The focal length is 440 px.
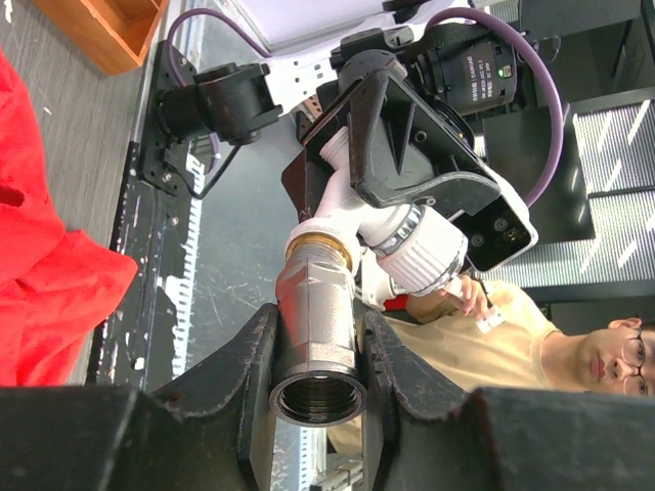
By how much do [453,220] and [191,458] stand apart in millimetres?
263

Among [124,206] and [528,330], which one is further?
[528,330]

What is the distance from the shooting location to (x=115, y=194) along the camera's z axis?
0.477m

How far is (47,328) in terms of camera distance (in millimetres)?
376

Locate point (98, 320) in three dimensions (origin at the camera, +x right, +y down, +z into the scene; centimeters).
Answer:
(-22.4, 7.4, 42.6)

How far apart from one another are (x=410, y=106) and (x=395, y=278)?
0.085 metres

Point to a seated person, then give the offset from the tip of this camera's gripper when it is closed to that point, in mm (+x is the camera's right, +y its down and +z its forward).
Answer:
[603, 358], offset (522, 193, 680)

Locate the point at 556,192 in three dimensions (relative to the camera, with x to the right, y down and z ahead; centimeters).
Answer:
(192.9, -44.5, 374.7)

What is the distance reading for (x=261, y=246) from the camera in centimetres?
75.4

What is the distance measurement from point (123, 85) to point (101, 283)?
0.235 meters

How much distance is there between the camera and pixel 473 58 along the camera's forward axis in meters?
0.287

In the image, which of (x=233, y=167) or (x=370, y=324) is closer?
(x=370, y=324)

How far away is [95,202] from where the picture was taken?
1.479ft

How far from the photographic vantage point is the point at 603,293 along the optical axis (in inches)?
138.29

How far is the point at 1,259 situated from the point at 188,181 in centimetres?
28.5

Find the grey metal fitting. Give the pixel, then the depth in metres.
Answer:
(316, 297), 0.127 metres

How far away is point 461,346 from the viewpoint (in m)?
1.028

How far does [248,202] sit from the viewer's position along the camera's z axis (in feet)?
2.403

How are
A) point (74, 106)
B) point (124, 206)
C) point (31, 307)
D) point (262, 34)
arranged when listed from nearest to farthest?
point (31, 307) < point (74, 106) < point (124, 206) < point (262, 34)
